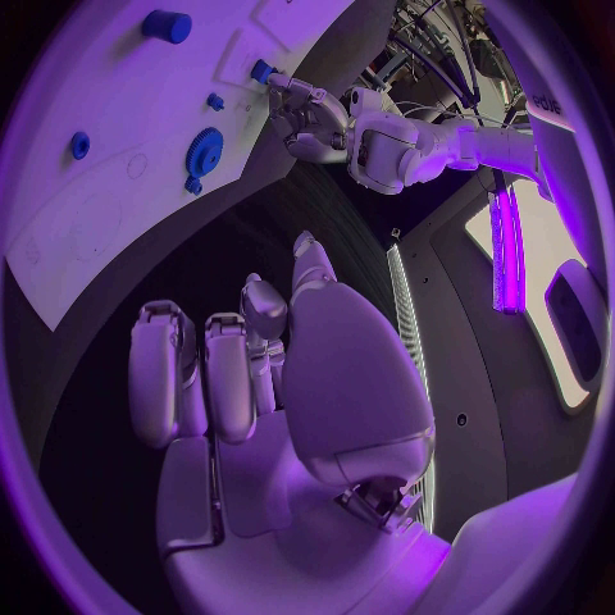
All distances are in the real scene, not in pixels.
For the log: distance between pixel column 424, row 259 and pixel column 399, row 259? My estimate is 0.48 m.
pixel column 392, row 219 further than 1.7 m from cam
(yes/no) Yes.
Can you tell me whether pixel column 440, row 238 or pixel column 183, row 231 is closer to the camera? The nearer one is pixel column 183, row 231.
Is it the case that pixel column 180, row 194 lies farther from the camera than pixel column 424, row 259? (yes/no) No.
How far into the scene is pixel column 399, row 259, counting from the camera? Its depth is about 2.53 m.
Please tell me the depth of pixel column 428, row 194 as seen from the camera. 2.20 m.
Judging from the image, how far is pixel column 180, row 194 from pixel column 428, row 194? Roughly 3.34 m.
